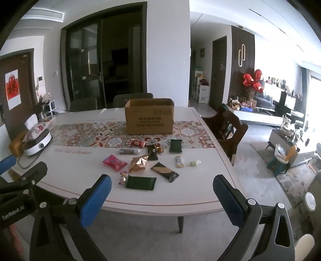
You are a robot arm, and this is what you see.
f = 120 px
What's the actual width across the cardboard box at (149, 116)? A rough figure will do. Write numbers in words. Two hundred twenty-eight millimetres
Compare the depth of the pink packet at (115, 162) and the small twisted candy at (123, 179); which is closer to the camera? The small twisted candy
Tell me: the crumpled gold packet at (138, 163) or the table at (201, 202), which is nearer the camera? The table
Could you estimate how far the dark green packet at (141, 183) is from the camera? A rough figure will do. Write numbers in words. Three hundred sixty-one millimetres
